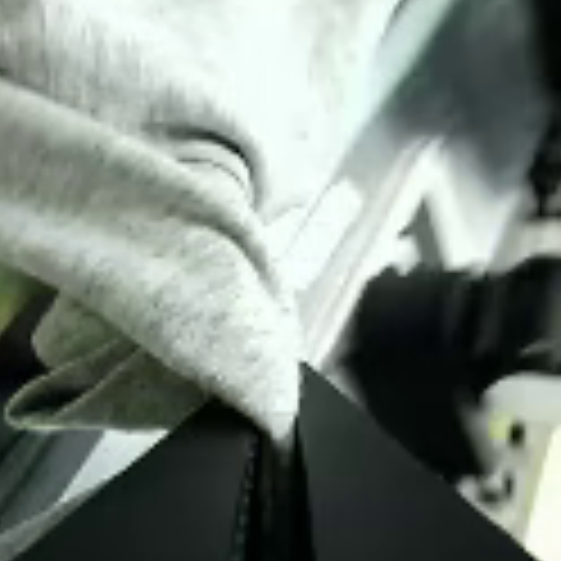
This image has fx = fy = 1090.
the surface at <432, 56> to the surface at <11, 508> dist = 52.3 centimeters
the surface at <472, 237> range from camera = 93.3 centimeters
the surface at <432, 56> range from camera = 85.6 centimeters
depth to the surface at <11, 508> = 48.4 centimeters
